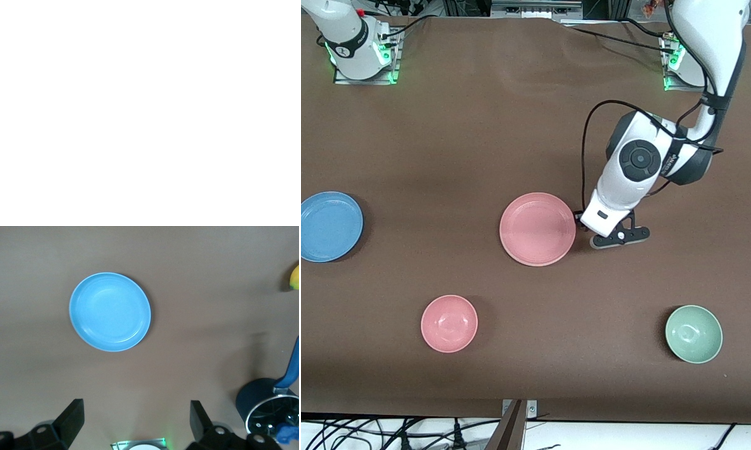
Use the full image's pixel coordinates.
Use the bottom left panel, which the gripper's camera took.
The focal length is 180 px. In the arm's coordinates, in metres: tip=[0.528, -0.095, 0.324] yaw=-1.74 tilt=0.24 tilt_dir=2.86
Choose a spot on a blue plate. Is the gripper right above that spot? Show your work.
Blue plate: pixel (110, 311)
Going straight down, the gripper lands at: (148, 319)
Gap right in the image ~ -0.095 m
Gap up in the image ~ 0.019 m
Image right, in the arm's axes = (cos(yaw), sin(yaw)) = (cos(-1.74), sin(-1.74)) = (-0.168, -0.986)
Image up, in the arm's axes = (-sin(yaw), cos(yaw)) = (0.986, -0.168)
Move = gap right * image right + gap up * image up = -0.095 * (-0.168, -0.986) + 0.019 * (0.986, -0.168) = (0.035, 0.090) m
Goal = tip + move = (0.528, -0.095) + (0.035, 0.090) = (0.563, -0.005) m
Length of the move = sqrt(0.035**2 + 0.090**2) = 0.097 m
Lined up (within 0.02 m)? 0.097 >= 0.02, so no
